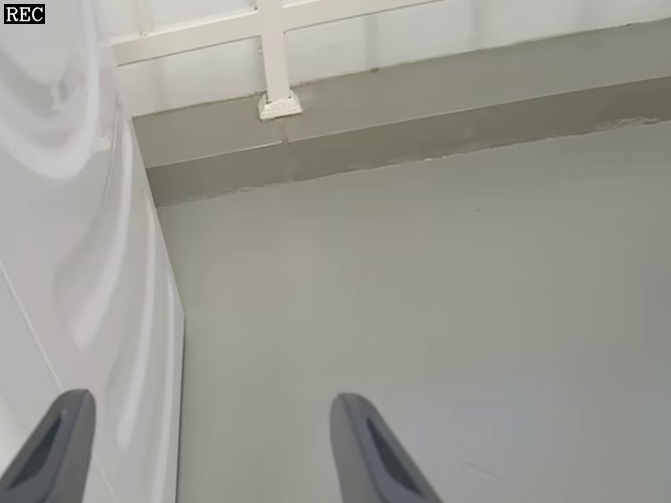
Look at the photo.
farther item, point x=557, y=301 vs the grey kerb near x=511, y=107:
The grey kerb near x=511, y=107
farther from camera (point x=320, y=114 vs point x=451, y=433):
Point x=320, y=114
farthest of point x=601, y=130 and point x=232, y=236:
Point x=601, y=130
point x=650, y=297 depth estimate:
0.733 metres
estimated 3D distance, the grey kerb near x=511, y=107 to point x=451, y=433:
0.630 metres
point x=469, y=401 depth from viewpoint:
0.616 metres
